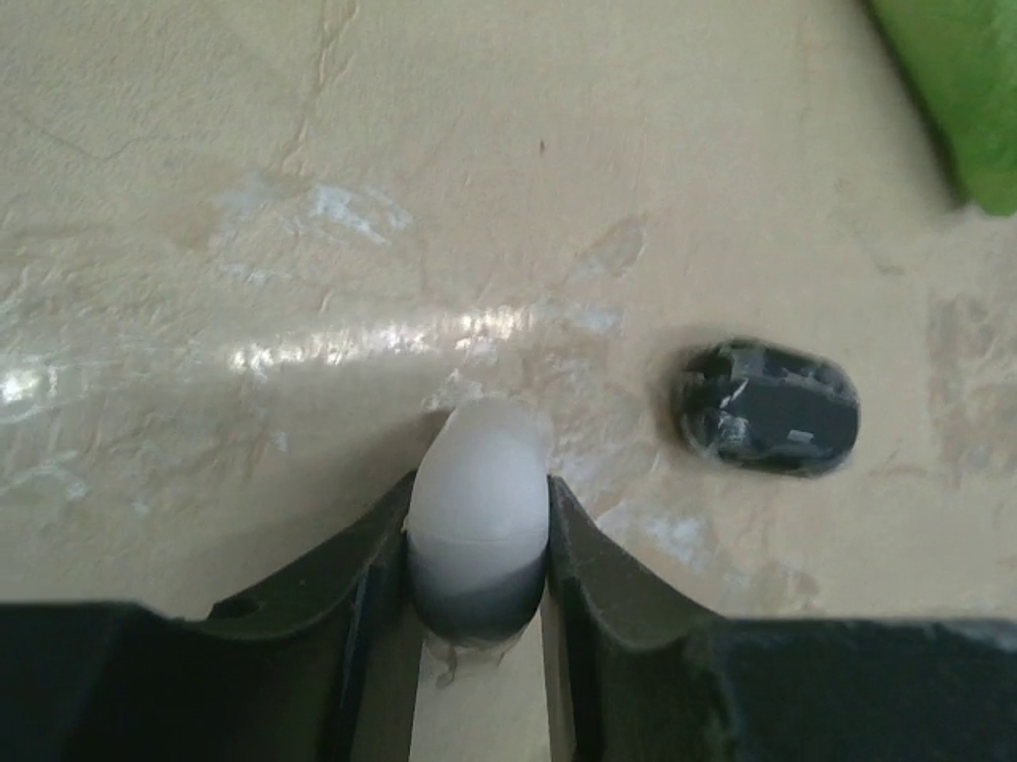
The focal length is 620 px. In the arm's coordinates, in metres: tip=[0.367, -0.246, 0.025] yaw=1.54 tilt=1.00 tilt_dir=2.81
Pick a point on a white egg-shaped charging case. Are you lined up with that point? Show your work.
White egg-shaped charging case: pixel (482, 483)
Going straight down, the gripper lands at: (465, 485)
Offset right in the image ≈ -0.018 m, after correcting for the viewing angle (in raw pixels, the point is right of the landing spot)
Offset up in the image ≈ 0.003 m
Image right, in the arm's axes = (cos(yaw), sin(yaw)) = (cos(1.54), sin(1.54)) = (0.031, 1.000)
Image up, in the arm's axes = (-sin(yaw), cos(yaw)) = (-1.000, 0.031)
Move = offset right · image right + offset up · image up = -0.018 · (0.031, 1.000) + 0.003 · (-1.000, 0.031) = (-0.004, -0.018) m
Target = tip + move = (0.367, -0.246) + (-0.004, -0.018) = (0.363, -0.264) m
Distance to move = √((-0.004)² + (-0.018)²) = 0.018 m
Lined up (within 0.02 m)? 0.018 < 0.02, so yes
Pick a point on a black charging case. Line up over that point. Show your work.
Black charging case: pixel (771, 405)
Going straight down, the gripper lands at: (465, 485)
Offset right in the image ≈ 0.083 m
Offset up in the image ≈ 0.022 m
Image right, in the arm's axes = (cos(yaw), sin(yaw)) = (cos(1.54), sin(1.54)) = (0.031, 1.000)
Image up, in the arm's axes = (-sin(yaw), cos(yaw)) = (-1.000, 0.031)
Move = offset right · image right + offset up · image up = 0.083 · (0.031, 1.000) + 0.022 · (-1.000, 0.031) = (-0.019, 0.084) m
Target = tip + move = (0.367, -0.246) + (-0.019, 0.084) = (0.348, -0.162) m
Distance to move = √((-0.019)² + 0.084²) = 0.086 m
Lined up to begin with (within 0.02 m)? 0.086 ≥ 0.02, so no
